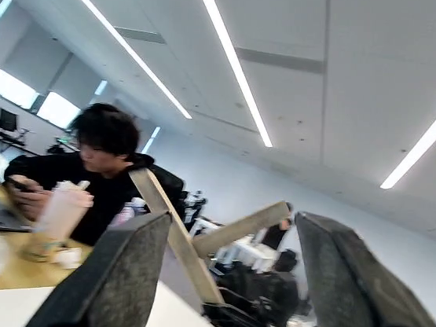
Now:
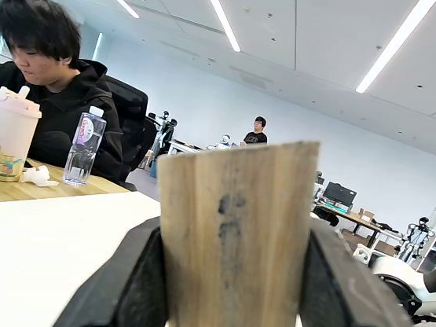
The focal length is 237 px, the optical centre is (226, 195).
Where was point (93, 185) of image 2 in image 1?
hidden
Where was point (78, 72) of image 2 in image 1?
[130, 164]
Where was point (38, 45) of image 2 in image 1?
[103, 144]
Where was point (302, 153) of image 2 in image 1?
moved
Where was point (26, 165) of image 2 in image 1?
[63, 245]
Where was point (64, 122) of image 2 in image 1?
[108, 204]
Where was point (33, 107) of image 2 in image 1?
[86, 197]
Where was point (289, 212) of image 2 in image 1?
out of view
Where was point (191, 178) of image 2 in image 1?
out of view
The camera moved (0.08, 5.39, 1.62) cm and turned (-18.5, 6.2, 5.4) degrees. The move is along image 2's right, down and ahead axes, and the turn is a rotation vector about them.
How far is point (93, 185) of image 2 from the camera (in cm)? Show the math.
Same point in image 1: hidden, so can't triangulate
Depth ≈ 73.1 cm
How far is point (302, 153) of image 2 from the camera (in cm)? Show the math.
Same point in image 1: it moved, so can't triangulate
Depth ≈ 6.4 cm
